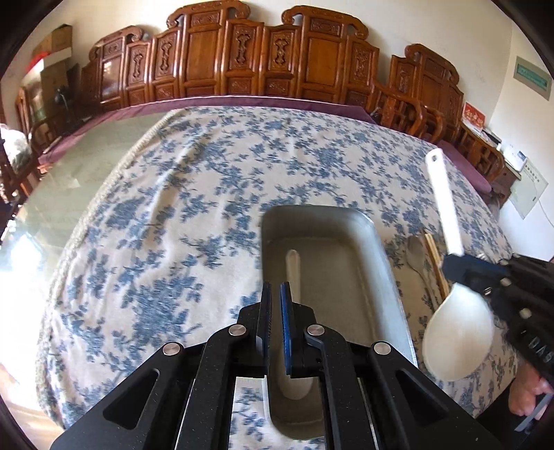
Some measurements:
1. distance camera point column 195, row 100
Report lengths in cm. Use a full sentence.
Seen from the camera, point column 195, row 100 lies at a depth of 91.7 cm.
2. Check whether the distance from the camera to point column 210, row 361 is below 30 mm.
no
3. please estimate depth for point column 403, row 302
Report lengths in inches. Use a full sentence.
From the lens, point column 403, row 302 is about 8.4 in away.
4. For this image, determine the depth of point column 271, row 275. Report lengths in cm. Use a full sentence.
The distance from the camera to point column 271, row 275 is 22.1 cm.
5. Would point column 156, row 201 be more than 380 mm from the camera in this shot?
no
